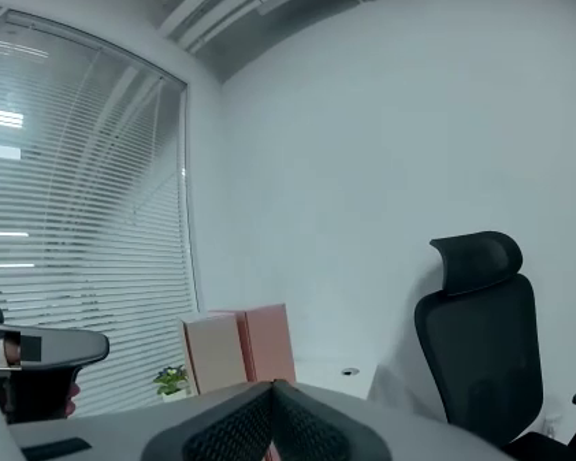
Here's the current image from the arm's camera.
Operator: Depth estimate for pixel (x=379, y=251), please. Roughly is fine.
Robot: 76 centimeters or so.
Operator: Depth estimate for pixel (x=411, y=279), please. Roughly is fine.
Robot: 69 centimeters or so.
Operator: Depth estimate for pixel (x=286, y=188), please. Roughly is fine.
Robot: 101 centimeters or so.
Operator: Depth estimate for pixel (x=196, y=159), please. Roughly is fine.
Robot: 102 centimeters or so.
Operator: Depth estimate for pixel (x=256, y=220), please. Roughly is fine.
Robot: 106 centimeters or so.
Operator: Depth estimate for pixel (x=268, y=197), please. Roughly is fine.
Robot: 105 centimeters or so.
